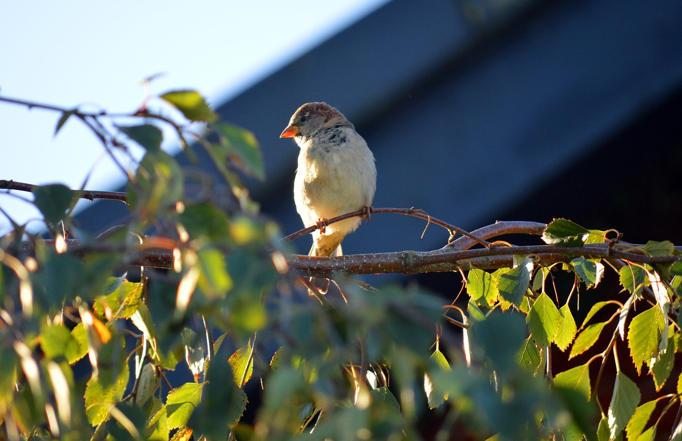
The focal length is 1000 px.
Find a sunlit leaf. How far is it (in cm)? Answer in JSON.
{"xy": [645, 335], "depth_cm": 60.6}
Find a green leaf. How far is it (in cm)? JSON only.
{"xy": [664, 363], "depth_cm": 59.1}
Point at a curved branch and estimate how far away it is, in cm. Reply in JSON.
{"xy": [398, 211], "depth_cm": 65.8}
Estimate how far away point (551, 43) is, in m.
0.835
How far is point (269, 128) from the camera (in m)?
0.825
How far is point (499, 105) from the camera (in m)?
0.814
